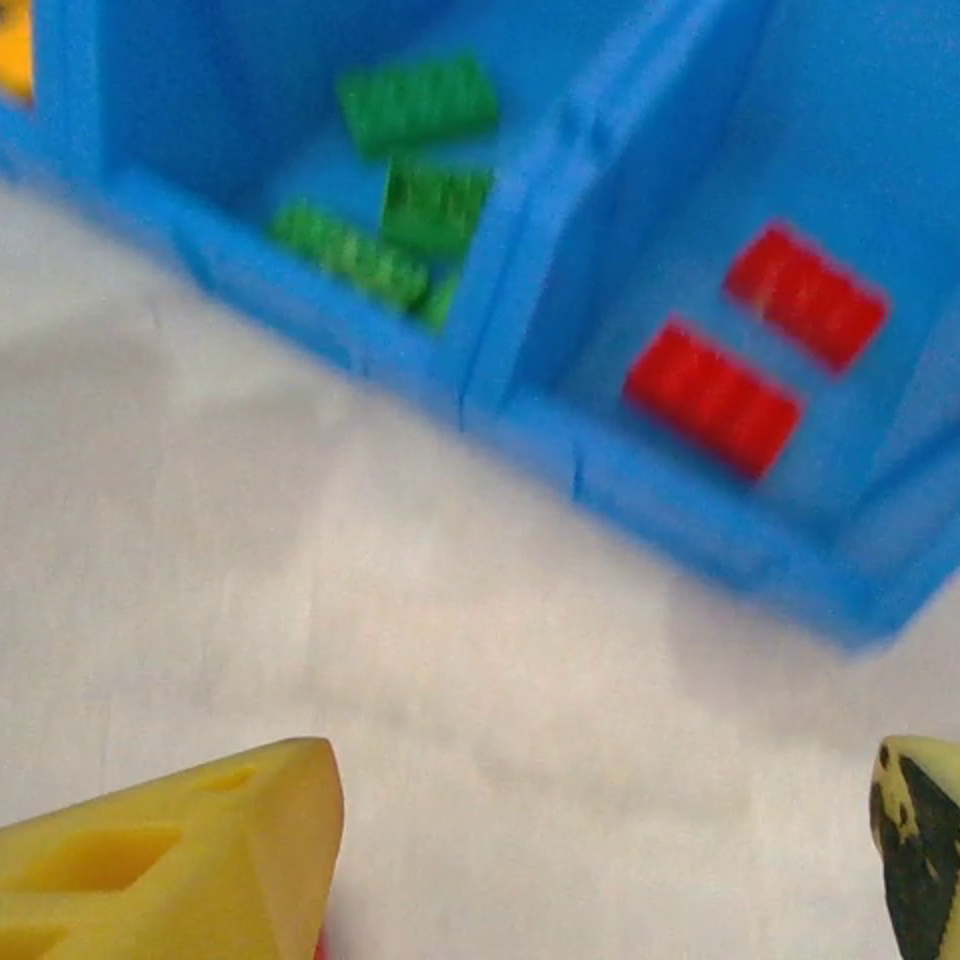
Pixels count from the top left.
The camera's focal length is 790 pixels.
Input: If this image were displayed normally, would the part of the blue bin at (953, 145) show up on the left or right half?
Output: right
Input: To centre the blue bin at (953, 145) by extending the frame, which side should I extend, left or right?
Output: right
